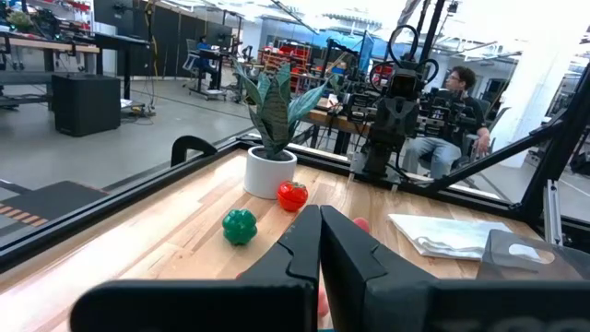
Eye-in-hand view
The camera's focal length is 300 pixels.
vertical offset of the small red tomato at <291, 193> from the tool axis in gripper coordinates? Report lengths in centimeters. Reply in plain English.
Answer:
The gripper's vertical error to the small red tomato at <291, 193>, expressed in its own frame, is 16.0 centimeters down.
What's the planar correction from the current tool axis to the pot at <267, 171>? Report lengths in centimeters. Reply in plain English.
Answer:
To center the pot at <267, 171> on the tool axis, the gripper moves 6.4 centimeters left and 13.6 centimeters down.
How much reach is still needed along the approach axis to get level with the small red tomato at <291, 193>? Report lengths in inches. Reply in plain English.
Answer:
The forward offset of the small red tomato at <291, 193> from the gripper's fingertips along the approach axis is 14.7 inches.
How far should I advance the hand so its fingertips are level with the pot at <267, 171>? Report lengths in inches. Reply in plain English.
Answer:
To be level with the pot at <267, 171>, the gripper must still advance 16.3 inches.
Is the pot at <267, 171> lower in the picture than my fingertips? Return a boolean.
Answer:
False.
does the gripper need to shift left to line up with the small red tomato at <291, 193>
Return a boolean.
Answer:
True
